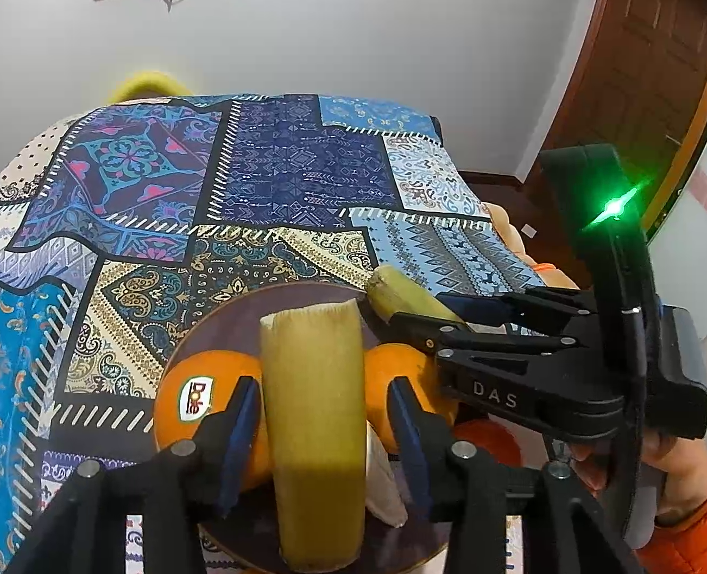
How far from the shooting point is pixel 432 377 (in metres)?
0.160

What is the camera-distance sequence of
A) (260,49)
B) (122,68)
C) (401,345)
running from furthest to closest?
(260,49), (122,68), (401,345)

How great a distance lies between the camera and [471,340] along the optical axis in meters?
0.145

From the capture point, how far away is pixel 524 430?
203 millimetres

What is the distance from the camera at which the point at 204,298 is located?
0.745 feet

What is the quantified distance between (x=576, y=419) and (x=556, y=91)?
86.08 inches

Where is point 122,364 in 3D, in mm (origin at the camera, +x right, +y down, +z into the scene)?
(-140, 47, 165)

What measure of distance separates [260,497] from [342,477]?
0.063 metres

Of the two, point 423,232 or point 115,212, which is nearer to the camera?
point 115,212

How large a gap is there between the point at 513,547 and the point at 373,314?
0.617 ft

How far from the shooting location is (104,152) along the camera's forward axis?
0.261 metres

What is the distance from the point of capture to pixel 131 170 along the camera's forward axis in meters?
0.274

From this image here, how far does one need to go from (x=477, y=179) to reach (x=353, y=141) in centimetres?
170.2

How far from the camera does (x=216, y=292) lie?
23.2 cm

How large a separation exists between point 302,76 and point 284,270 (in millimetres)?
1082

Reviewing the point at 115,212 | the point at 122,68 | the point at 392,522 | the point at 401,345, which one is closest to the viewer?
the point at 392,522

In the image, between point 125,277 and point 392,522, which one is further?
point 125,277

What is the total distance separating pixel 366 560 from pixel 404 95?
150.0 cm

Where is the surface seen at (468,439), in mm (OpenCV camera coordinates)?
(57, 72, 142)

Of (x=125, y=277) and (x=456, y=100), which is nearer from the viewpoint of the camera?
(x=125, y=277)

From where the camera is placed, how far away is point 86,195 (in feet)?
0.714

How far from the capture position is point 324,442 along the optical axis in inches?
3.66

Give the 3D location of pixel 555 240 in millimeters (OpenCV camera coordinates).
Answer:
(1146, -270, 1634)
